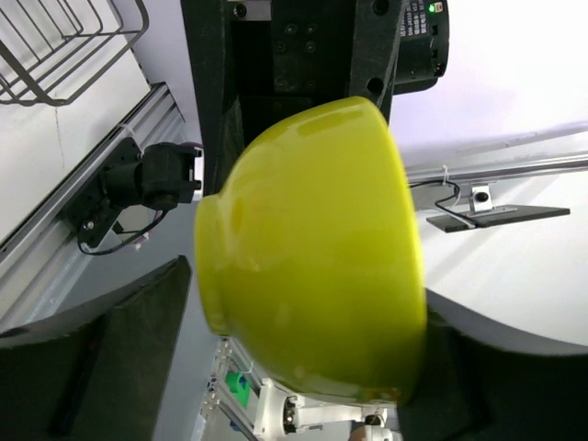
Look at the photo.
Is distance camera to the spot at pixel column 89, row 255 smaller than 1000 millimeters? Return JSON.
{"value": true}

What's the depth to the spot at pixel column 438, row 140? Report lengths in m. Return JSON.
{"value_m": 0.786}

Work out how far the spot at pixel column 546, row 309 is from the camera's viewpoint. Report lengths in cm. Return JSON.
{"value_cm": 114.0}

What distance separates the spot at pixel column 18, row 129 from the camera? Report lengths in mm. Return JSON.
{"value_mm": 417}

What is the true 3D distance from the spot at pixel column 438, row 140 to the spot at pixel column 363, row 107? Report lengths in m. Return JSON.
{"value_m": 0.760}

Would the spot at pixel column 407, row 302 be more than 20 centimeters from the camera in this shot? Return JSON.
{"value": false}

